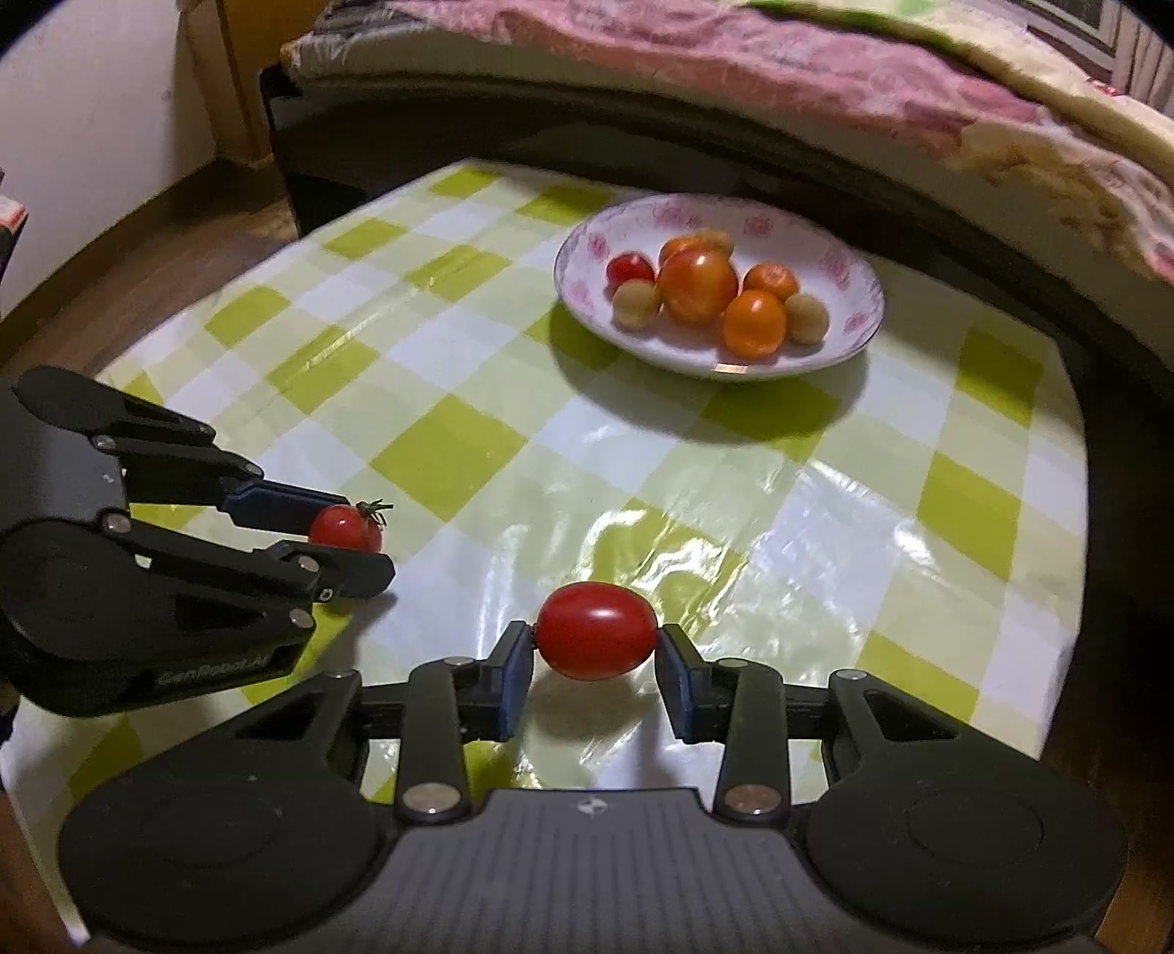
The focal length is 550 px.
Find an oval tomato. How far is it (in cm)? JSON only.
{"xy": [596, 641], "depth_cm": 13.5}
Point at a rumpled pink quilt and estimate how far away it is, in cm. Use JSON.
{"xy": [734, 81], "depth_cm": 25.4}
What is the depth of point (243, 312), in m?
0.318
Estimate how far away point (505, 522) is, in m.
0.224
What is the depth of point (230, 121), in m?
0.876
